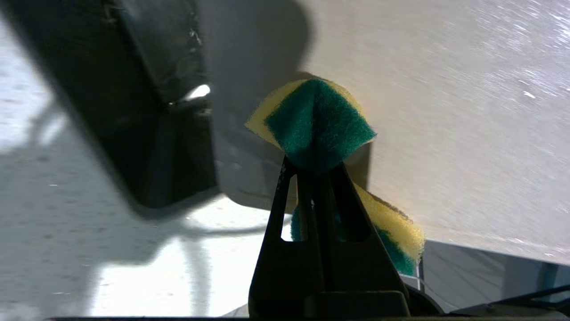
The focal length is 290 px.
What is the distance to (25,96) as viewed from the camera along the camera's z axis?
13.6cm

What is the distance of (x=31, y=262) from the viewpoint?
166 mm

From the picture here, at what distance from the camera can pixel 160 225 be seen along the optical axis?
0.18 m

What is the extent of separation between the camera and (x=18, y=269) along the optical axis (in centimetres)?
16.5

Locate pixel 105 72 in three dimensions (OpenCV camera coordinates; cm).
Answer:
(-9.8, -5.1, 15.6)

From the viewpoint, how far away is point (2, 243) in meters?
0.16

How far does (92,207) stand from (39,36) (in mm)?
90

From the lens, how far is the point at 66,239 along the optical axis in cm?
16.6

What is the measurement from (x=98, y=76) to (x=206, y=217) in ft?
0.34

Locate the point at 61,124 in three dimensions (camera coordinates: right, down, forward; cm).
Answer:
(-11.3, -2.1, 14.5)

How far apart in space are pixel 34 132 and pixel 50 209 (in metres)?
0.04

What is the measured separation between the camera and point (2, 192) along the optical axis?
0.15 m

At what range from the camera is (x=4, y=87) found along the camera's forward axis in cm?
13.2

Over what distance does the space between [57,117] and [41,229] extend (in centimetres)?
6.6

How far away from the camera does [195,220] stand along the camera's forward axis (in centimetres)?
19.2

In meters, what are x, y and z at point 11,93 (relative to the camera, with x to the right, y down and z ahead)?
(-0.129, -0.034, 0.134)

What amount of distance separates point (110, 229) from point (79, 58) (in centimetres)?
9.7
